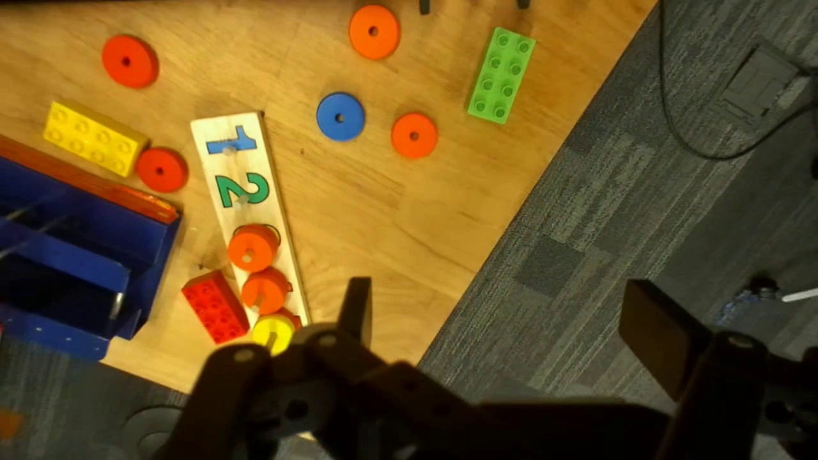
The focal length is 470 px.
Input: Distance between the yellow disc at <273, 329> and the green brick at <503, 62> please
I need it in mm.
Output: They're about 293 mm apart.
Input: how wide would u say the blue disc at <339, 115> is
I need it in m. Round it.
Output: About 0.04 m, judging by the image.
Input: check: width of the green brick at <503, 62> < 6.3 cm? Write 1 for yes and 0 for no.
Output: 1
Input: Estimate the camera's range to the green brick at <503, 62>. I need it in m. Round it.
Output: It's about 0.35 m away.
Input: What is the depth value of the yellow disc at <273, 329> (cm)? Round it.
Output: Close to 42 cm.
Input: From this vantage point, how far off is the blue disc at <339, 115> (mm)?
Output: It's roughly 373 mm from the lens.
